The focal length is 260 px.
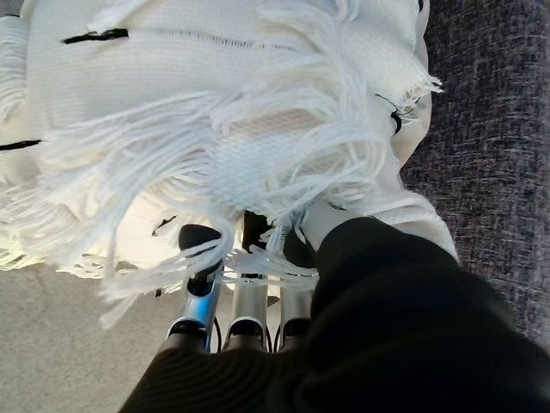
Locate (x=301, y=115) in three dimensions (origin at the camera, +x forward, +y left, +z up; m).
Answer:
(0.082, -0.010, 0.030)

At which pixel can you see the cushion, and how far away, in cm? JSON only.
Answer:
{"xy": [223, 112], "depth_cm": 8.4}

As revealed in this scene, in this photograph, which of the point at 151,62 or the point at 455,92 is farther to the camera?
the point at 455,92

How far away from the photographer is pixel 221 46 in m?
0.084

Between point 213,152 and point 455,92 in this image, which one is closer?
point 213,152

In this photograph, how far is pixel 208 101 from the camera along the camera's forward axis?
84 millimetres

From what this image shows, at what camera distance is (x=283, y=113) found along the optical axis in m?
0.083

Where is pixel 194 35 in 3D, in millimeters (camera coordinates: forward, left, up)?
(84, 24, 56)

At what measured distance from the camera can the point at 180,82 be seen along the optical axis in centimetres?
8.6

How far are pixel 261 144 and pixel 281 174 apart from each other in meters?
0.011

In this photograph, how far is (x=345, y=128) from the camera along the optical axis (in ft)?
0.269

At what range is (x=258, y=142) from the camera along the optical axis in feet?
0.276

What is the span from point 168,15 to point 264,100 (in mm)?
41

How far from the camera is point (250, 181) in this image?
0.085 m

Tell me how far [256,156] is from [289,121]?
0.015 meters

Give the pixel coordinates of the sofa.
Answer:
(491,137)

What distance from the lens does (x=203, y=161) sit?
8.6 cm

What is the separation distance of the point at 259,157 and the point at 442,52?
0.160 metres

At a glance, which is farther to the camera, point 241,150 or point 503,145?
point 503,145
